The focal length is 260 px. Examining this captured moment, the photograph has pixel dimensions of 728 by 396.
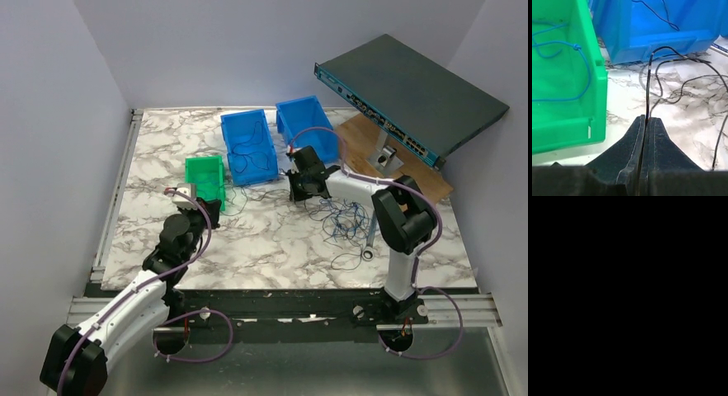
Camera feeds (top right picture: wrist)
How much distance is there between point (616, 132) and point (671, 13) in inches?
8.63

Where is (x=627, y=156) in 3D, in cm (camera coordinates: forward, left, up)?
(8.9, 0.1, -2.0)

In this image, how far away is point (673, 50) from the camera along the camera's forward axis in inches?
13.17

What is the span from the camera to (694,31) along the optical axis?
33.2 cm

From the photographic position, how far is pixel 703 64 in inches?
15.33

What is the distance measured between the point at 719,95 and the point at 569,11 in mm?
232

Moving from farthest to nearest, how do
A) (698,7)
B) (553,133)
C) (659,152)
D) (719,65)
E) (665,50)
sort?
(719,65) > (698,7) > (665,50) > (553,133) > (659,152)

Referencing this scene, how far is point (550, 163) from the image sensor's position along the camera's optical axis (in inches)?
10.27

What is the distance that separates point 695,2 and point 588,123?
0.760 feet

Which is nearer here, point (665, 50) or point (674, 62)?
point (665, 50)

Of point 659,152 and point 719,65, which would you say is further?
point 719,65

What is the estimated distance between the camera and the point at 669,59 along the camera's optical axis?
1.220ft

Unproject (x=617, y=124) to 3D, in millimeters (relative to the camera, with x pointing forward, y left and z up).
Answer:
(300, 14, -30)

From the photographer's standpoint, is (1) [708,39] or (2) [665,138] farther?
(1) [708,39]

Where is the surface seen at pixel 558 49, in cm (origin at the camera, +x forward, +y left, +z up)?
(32.0, 8.4, 5.8)

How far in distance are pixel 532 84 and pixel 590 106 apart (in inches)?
3.03

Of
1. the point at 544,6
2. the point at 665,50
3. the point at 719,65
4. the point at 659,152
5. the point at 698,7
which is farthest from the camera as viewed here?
the point at 719,65

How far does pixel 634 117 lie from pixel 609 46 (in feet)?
0.295

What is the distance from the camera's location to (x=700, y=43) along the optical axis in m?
0.343

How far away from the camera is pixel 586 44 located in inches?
9.59

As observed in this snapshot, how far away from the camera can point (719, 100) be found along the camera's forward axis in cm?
36.6

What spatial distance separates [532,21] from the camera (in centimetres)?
32.2

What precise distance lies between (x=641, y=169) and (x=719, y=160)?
0.884ft
